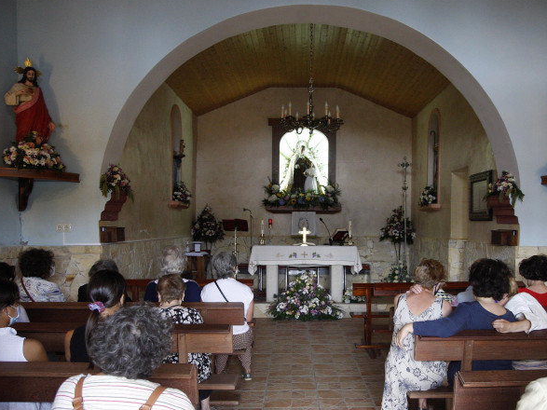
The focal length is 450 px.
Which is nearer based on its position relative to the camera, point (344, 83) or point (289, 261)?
point (289, 261)

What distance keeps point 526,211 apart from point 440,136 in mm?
3654

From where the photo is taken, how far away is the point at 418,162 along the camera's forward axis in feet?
32.3

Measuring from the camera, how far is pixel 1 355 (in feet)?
7.06

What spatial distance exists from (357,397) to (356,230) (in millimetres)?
6985

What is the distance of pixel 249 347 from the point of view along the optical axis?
390 cm

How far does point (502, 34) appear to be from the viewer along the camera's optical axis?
498 cm

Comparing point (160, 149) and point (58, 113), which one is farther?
point (160, 149)

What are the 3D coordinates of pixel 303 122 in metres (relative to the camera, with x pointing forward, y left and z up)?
(7.44, -0.50, 1.37)

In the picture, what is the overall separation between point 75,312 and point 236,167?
752 centimetres

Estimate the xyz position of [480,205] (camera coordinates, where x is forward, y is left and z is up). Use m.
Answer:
(6.45, -3.01, -0.01)

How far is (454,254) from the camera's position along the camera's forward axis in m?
7.56

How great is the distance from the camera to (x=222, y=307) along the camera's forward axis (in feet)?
10.7

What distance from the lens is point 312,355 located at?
16.0ft

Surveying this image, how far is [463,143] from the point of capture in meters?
7.25

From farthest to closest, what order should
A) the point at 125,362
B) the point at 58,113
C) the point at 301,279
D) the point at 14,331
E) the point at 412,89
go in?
1. the point at 412,89
2. the point at 301,279
3. the point at 58,113
4. the point at 14,331
5. the point at 125,362

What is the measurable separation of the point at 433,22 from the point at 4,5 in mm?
4568

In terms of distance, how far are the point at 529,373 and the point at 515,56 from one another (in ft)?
13.6

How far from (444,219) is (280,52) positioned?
4.29 meters

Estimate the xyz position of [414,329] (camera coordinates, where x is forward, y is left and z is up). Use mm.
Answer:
(2608, -827, -731)

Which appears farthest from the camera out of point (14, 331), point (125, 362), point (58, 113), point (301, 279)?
point (301, 279)

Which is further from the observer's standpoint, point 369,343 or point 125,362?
point 369,343

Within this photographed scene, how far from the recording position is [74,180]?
479 cm
